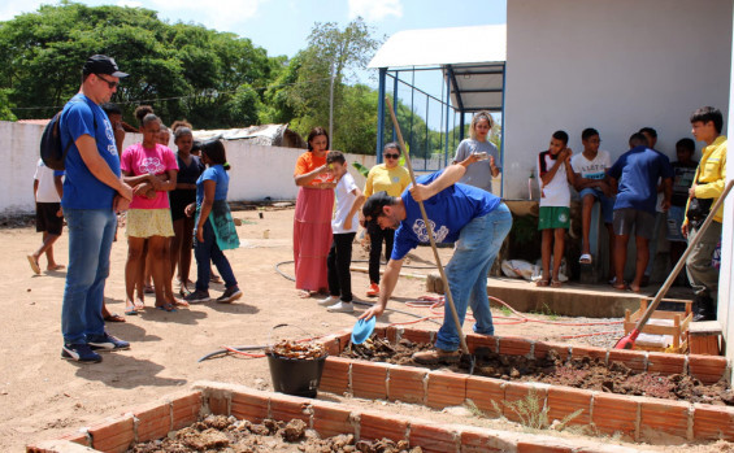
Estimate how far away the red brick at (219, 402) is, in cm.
334.1
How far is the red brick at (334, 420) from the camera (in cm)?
309.6
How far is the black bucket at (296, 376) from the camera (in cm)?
352.9
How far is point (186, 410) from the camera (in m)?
3.225
